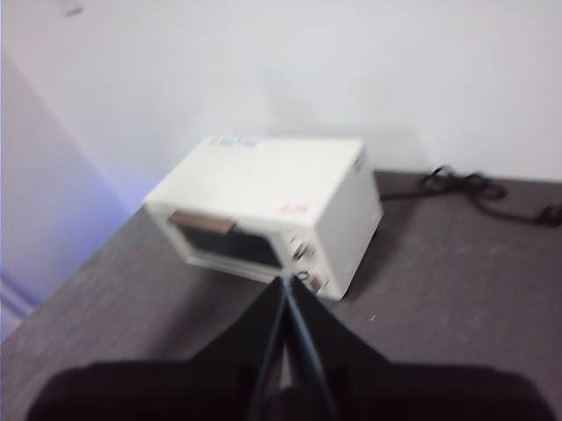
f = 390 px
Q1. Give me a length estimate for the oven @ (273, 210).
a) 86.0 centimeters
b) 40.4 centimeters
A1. b) 40.4 centimeters

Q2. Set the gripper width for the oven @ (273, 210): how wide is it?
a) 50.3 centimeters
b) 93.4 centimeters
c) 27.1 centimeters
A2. c) 27.1 centimeters

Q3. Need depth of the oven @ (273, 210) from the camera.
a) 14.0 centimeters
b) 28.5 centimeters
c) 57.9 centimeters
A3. c) 57.9 centimeters

